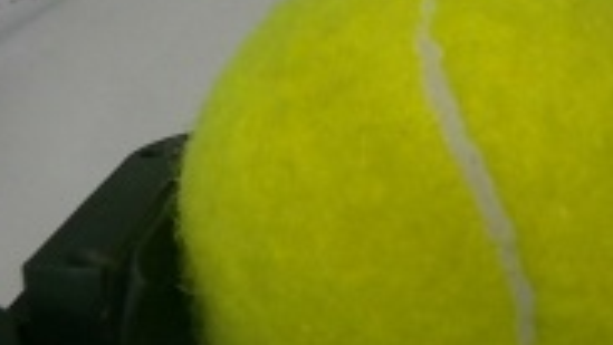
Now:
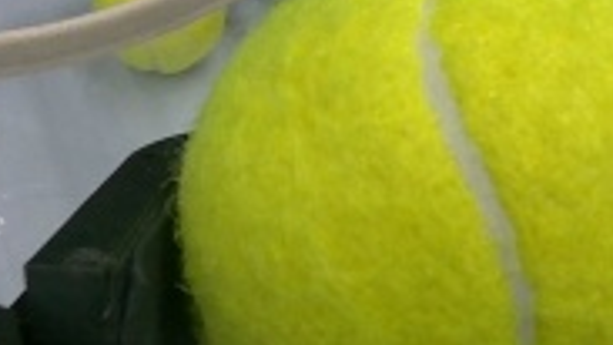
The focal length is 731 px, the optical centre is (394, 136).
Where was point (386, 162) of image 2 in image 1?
moved
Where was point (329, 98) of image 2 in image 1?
moved
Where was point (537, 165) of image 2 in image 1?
moved
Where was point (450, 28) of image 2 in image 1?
moved
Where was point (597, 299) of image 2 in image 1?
moved
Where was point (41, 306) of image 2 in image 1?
on the gripper
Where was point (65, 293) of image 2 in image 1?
on the gripper
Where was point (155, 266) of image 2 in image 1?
on the gripper
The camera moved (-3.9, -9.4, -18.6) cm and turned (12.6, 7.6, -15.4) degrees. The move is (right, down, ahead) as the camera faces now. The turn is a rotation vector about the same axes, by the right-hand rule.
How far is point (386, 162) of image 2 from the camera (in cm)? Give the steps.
Match in image 1: it moved, so can't triangulate
Estimated depth ≈ 6.3 cm
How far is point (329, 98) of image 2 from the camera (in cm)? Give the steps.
Match in image 1: it moved, so can't triangulate
Estimated depth ≈ 6.6 cm
